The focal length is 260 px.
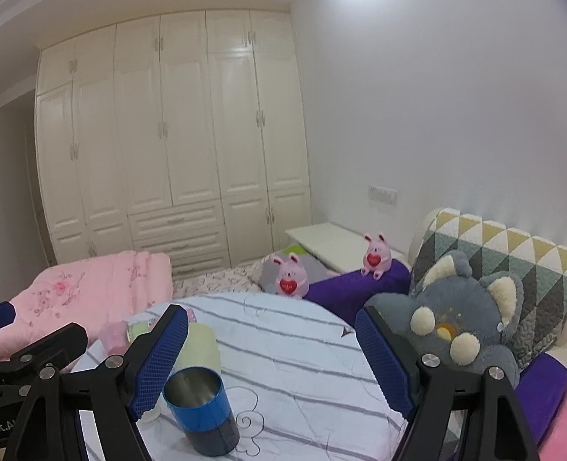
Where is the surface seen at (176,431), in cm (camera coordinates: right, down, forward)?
(-13.9, 26.4, 24.4)

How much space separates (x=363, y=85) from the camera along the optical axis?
133.5cm

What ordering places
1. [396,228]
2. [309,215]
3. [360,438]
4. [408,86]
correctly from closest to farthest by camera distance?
[360,438]
[408,86]
[396,228]
[309,215]

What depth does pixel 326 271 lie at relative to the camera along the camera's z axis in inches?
50.58

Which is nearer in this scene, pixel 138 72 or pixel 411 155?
pixel 411 155

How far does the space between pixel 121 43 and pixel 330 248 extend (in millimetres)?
2344

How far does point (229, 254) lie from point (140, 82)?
164.0cm

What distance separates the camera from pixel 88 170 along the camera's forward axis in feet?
5.216

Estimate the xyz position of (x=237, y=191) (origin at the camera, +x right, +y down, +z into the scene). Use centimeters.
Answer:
(-37.4, -32.1, 208.5)

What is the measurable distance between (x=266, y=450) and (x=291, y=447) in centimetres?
3.0

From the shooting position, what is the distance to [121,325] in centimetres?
39.4

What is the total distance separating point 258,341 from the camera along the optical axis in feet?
1.435

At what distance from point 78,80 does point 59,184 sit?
0.895 m

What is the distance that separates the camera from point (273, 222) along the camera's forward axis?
7.384 feet

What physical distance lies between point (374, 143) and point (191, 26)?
1.804 metres

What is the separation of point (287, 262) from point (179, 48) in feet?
6.534

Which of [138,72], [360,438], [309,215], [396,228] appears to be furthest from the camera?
[309,215]

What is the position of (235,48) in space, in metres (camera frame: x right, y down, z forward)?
(-0.383, -1.558, 1.782)

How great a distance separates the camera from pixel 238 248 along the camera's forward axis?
218.5 cm

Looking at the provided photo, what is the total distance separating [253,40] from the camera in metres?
1.812

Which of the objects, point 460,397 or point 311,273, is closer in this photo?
point 460,397

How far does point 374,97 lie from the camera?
1.281m

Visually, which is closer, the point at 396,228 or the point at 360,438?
the point at 360,438
